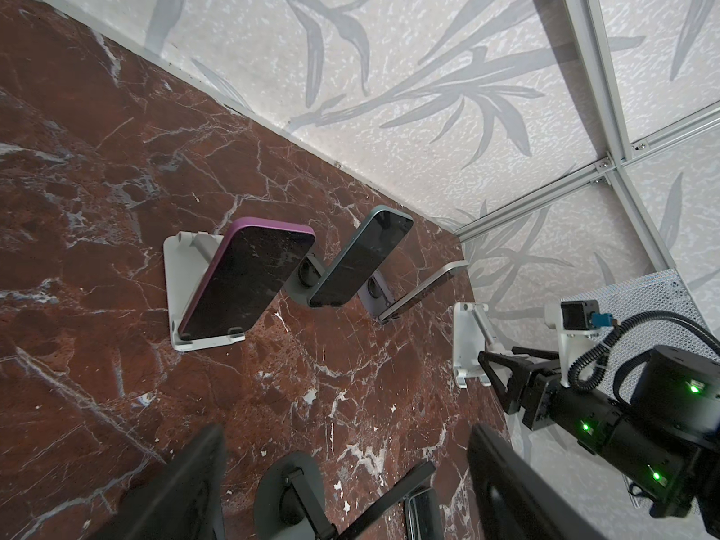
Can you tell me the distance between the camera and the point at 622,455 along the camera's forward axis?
0.30 metres

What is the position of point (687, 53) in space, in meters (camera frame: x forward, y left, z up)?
(0.506, -0.523, 0.324)

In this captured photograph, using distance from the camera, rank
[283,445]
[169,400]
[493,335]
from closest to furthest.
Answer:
1. [169,400]
2. [283,445]
3. [493,335]

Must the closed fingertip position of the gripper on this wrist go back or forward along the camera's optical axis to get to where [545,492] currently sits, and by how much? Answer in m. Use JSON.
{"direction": "back", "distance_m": 0.026}

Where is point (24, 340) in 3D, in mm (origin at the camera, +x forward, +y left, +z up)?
(209, 244, -48)

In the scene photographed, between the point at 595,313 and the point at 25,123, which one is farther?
the point at 595,313

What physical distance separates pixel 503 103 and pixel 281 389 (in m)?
0.57

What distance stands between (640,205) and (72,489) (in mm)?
937

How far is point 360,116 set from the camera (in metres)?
0.52

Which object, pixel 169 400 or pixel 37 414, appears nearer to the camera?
pixel 37 414

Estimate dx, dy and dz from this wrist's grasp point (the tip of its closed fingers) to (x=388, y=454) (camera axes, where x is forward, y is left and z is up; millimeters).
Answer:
(332, -44, -190)

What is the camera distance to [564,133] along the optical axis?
2.075 ft

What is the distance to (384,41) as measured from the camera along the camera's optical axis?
42.2cm

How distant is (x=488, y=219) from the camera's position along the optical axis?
867 millimetres

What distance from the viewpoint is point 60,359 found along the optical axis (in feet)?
0.72

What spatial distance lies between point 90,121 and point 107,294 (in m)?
0.17

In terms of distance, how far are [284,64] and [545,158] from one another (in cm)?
58.5

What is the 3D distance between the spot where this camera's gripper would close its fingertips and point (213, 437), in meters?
0.04

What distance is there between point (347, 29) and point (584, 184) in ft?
2.13

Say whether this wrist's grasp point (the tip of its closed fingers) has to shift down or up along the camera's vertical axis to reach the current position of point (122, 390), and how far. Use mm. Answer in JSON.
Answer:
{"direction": "down", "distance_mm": 42}

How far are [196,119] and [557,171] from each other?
2.535 ft

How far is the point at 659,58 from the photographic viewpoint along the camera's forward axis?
0.51m

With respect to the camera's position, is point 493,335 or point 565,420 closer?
point 565,420

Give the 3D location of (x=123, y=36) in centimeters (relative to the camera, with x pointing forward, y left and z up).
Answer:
(35.3, 28.7, 26.5)

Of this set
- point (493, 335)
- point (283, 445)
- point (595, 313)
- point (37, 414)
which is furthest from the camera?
point (493, 335)

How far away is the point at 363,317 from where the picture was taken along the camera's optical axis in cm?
48.1

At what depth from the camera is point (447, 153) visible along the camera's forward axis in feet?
2.09
